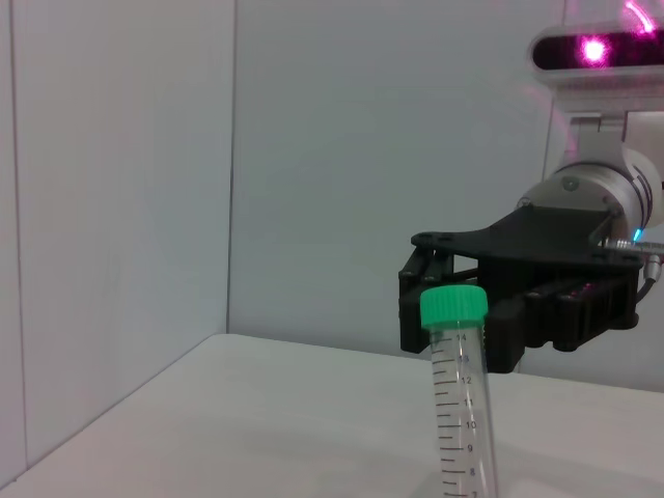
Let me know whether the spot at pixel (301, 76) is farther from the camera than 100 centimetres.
no
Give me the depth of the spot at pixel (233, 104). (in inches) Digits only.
30.2
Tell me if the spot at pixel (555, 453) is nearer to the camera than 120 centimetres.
yes
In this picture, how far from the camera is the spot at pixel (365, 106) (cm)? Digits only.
74.0
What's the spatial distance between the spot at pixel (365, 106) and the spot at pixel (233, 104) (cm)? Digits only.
16.0
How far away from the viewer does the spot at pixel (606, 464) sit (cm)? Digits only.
57.4
